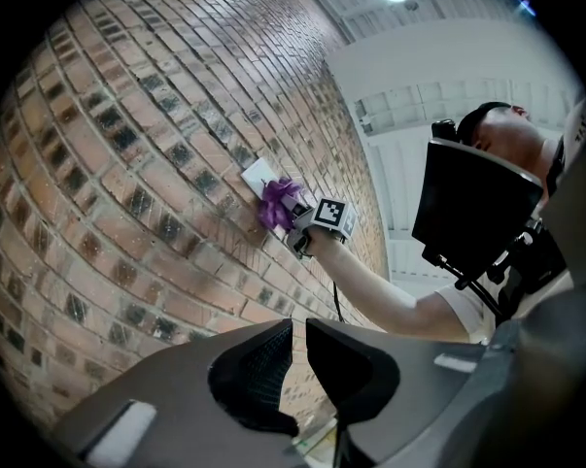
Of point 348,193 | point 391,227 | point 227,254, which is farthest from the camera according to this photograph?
point 391,227

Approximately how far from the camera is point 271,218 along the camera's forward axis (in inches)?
15.27

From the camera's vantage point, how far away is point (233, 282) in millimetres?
340

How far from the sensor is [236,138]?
334mm

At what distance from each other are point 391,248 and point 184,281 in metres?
2.809

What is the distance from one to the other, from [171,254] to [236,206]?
0.183 m

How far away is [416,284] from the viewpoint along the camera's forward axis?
251.2 cm

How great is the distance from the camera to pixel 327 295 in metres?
0.671

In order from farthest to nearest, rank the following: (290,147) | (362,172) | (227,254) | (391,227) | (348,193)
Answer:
(391,227) > (362,172) > (348,193) > (290,147) > (227,254)

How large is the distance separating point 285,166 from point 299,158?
9.1 centimetres

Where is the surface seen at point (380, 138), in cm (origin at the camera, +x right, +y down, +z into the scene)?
(80.9, -90.2, 111.6)

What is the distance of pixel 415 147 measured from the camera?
1093 mm

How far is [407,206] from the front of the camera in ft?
5.315

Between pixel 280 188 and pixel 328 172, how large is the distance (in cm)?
38.2

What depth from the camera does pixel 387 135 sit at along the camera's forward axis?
3.484ft

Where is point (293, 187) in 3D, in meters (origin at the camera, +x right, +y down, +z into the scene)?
(0.002, -0.125, 0.388)

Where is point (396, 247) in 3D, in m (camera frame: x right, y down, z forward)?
(1.759, 0.213, 2.194)

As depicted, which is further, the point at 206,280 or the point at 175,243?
the point at 206,280

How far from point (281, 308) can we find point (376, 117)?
175.9 cm

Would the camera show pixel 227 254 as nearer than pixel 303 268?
Yes

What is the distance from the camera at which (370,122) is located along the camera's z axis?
117.5cm

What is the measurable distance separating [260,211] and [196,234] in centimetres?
17.6
